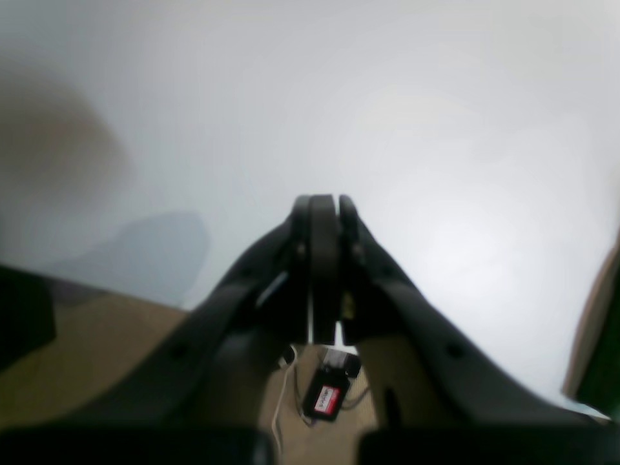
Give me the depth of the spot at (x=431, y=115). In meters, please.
0.214 meters

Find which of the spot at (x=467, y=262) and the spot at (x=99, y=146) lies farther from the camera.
The spot at (x=467, y=262)

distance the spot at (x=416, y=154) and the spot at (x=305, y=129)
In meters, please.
0.070 meters

